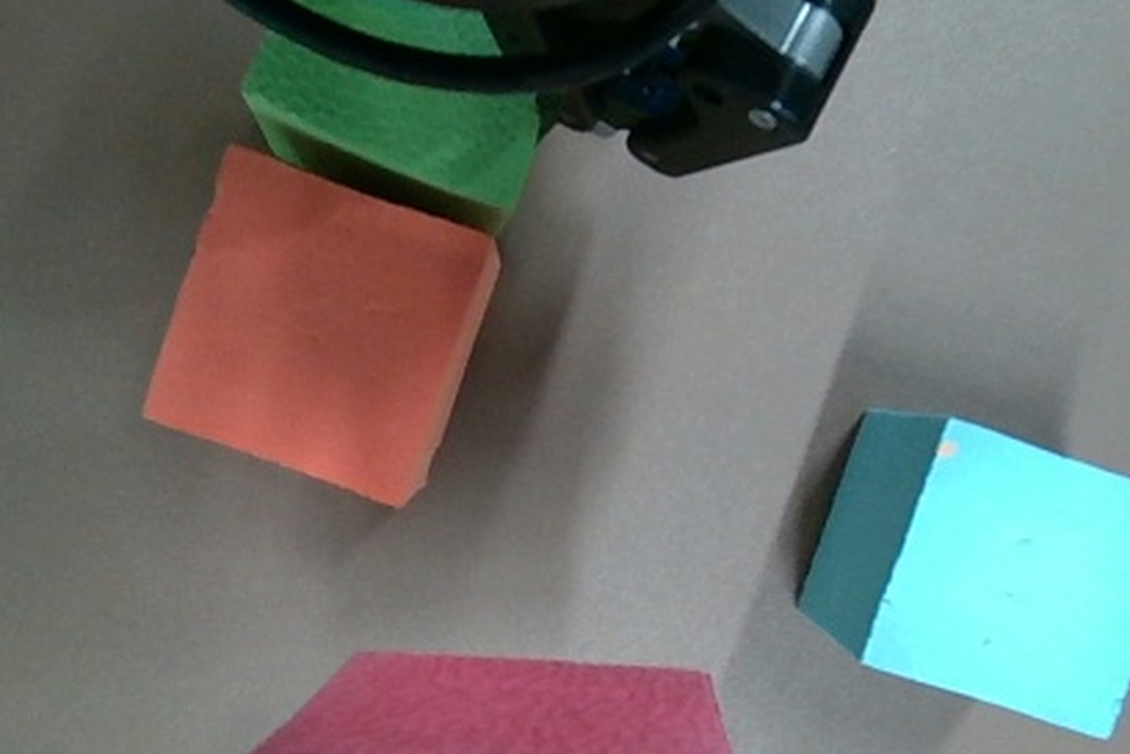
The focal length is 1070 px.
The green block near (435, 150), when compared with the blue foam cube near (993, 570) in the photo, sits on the left.
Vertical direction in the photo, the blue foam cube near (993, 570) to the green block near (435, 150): up.
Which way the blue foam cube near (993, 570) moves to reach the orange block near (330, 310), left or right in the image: left.
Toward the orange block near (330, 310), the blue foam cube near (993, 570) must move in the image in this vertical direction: up.
